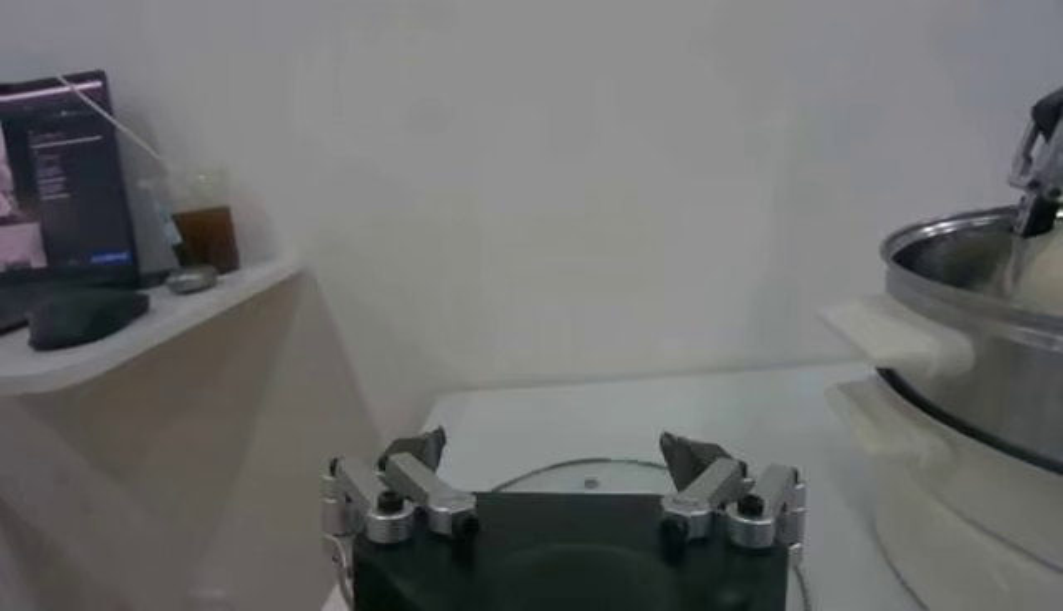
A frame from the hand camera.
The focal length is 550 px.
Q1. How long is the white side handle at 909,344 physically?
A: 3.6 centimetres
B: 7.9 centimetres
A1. B: 7.9 centimetres

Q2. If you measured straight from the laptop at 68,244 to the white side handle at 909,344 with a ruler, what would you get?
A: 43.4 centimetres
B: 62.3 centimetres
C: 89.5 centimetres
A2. C: 89.5 centimetres

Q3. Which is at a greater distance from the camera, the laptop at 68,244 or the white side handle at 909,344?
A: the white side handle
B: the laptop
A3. B: the laptop

